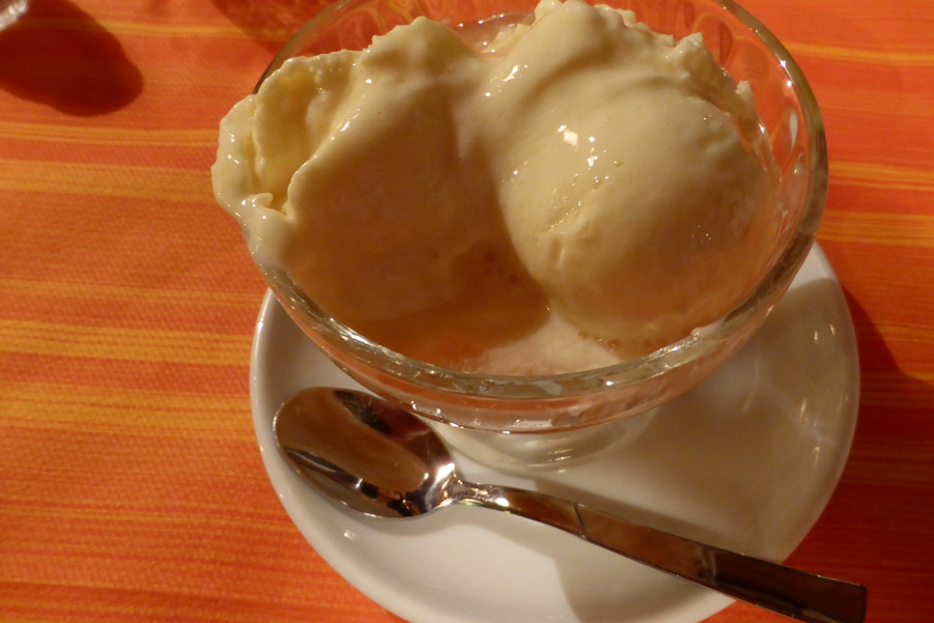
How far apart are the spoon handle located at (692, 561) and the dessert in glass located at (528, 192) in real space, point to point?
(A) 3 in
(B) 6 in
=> A
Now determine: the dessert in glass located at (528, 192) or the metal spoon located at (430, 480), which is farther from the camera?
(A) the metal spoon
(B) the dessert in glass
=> A
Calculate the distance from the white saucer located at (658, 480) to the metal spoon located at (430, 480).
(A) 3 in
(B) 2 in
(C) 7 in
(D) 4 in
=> B
